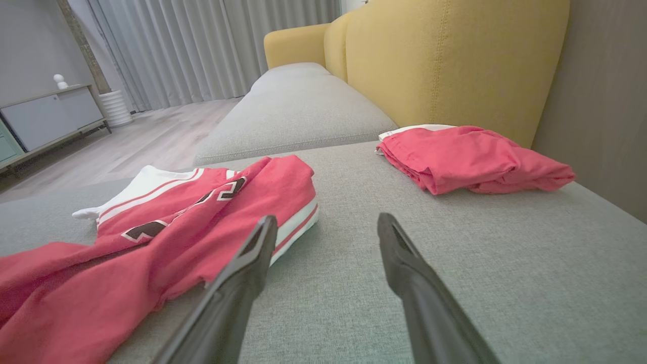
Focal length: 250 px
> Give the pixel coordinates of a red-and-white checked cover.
no red-and-white checked cover visible
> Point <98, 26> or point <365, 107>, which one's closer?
point <365, 107>
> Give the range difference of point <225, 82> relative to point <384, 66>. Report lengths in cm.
257.8 cm
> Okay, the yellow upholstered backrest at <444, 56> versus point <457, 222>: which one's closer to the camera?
point <457, 222>
